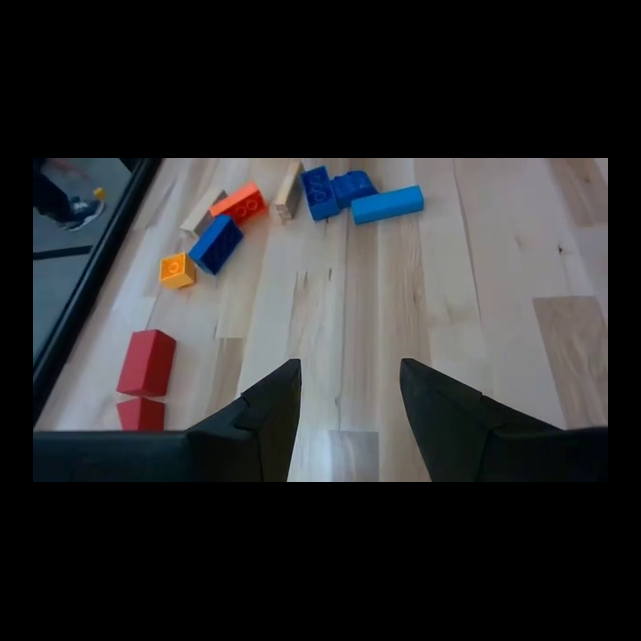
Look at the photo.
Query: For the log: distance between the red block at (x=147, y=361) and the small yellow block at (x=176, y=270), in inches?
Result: 4.5 in
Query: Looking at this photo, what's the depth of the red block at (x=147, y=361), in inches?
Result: 10.8 in
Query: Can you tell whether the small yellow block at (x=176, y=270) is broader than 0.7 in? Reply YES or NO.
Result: YES
